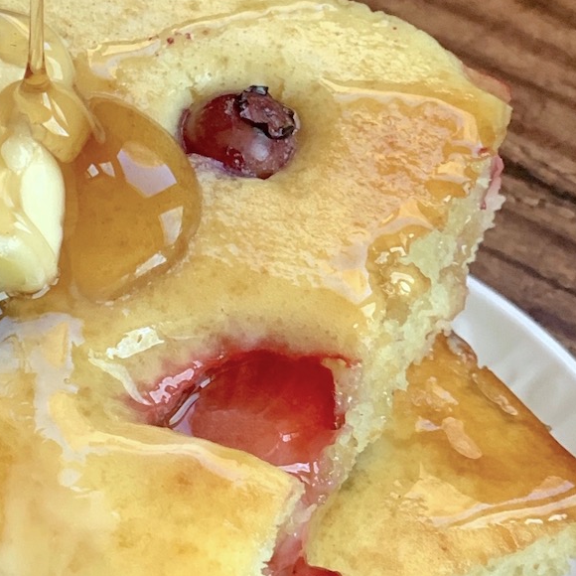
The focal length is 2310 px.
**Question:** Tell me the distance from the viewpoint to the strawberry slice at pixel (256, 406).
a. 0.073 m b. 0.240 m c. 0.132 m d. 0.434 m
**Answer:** b. 0.240 m

